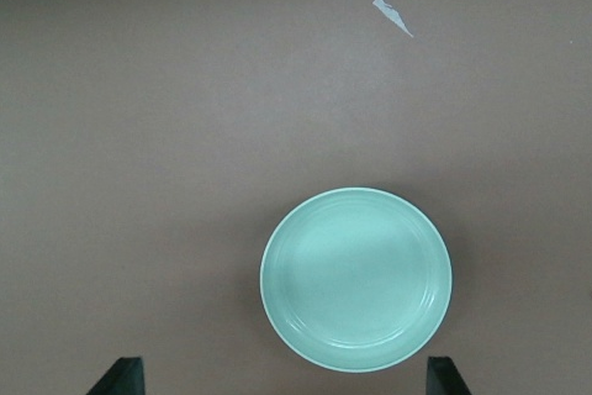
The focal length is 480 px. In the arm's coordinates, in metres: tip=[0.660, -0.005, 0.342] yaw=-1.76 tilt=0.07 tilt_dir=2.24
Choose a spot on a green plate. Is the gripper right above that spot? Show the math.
Green plate: at (355, 264)
Where the gripper would land: (321, 202)
Gap right in the picture ≈ 0.036 m
Gap up in the picture ≈ -0.071 m
Picture right, in the arm's axes = (cos(yaw), sin(yaw)) = (cos(-1.76), sin(-1.76)) = (-0.188, -0.982)
Picture up, in the arm's axes = (-sin(yaw), cos(yaw)) = (0.982, -0.188)
Move = gap right × picture right + gap up × picture up = 0.036 × (-0.188, -0.982) + (-0.071) × (0.982, -0.188) = (-0.076, -0.022) m
Goal = tip + move = (0.660, -0.005) + (-0.076, -0.022) = (0.584, -0.027) m
Distance to move = √((-0.076)² + (-0.022)²) = 0.079 m
Lined up (within 0.02 m)? 0.079 ≥ 0.02, so no
